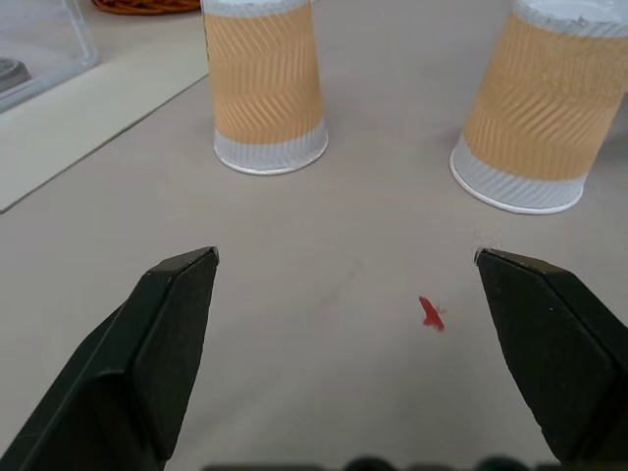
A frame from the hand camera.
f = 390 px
**Question:** Give me the depth of the point at (440, 138). Measure in m. Round it. Number only.
**Answer:** 0.24

**Question:** 0.3 m — is the point at (447, 309) closer than that to the camera? Answer yes or no.
**Answer:** Yes.

**Question:** Which is farther from the spot the photo was taken from, the point at (276, 132) or the point at (333, 320)?
**Answer:** point at (276, 132)

**Question:** What's the 3D distance the point at (435, 283) to the point at (241, 131), in m? Round it. Number only.
**Answer:** 0.13

**Question:** i need the depth for the point at (241, 131)
Measure in m. Round it. Number only.
**Answer:** 0.21

**Question:** How far do you reckon the point at (276, 132) is from the point at (447, 309), in m? Round it. Number only.
**Answer:** 0.13

